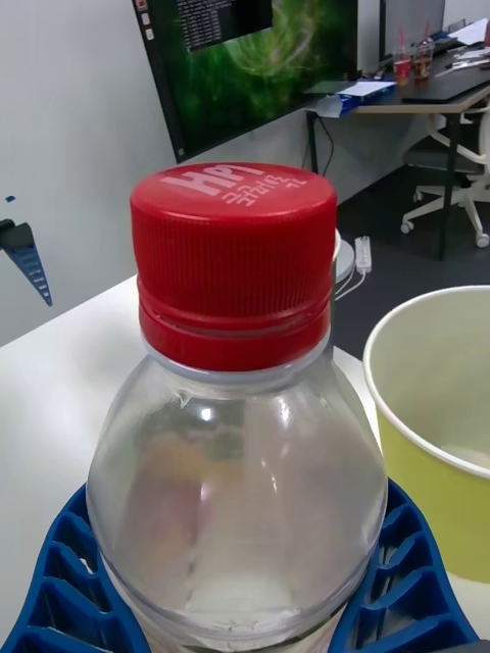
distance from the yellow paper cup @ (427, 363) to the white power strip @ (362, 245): 1905 millimeters
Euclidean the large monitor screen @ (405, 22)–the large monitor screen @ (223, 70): 1349 millimeters
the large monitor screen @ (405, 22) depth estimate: 2134 millimeters
